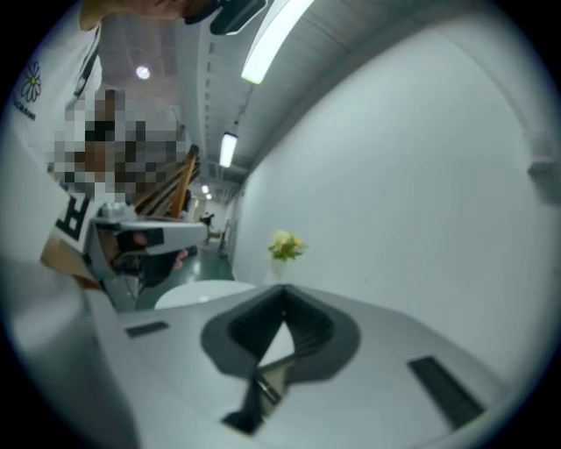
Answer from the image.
Distance from camera to point (318, 259): does it exceed 300mm?
Answer:
yes
Does point (174, 205) or point (386, 190) sit farther from the camera?
Answer:
point (174, 205)
For this image, is point (322, 193) less than 400mm away from the camera?
Answer:
no
Does point (343, 219) fall at a range of less than 1000mm from the camera?
Answer:
yes
Guess how far point (381, 186) is from the lens.
Answer:
390mm
Distance of point (359, 277) from the lens?
Answer:
403mm
how far away is point (381, 186) from point (174, 205)
Answer:
2951mm
